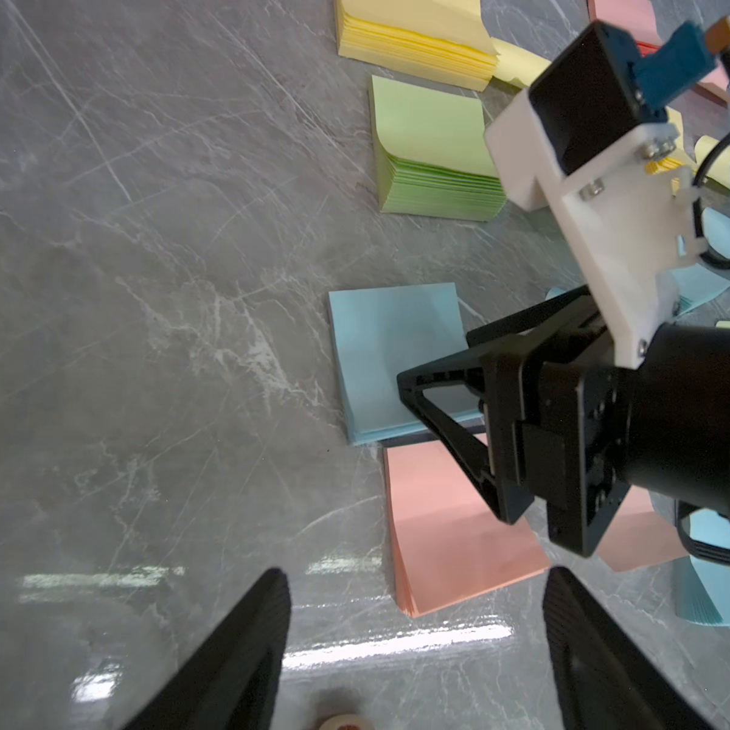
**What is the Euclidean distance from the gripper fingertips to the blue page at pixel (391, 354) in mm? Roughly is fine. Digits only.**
144

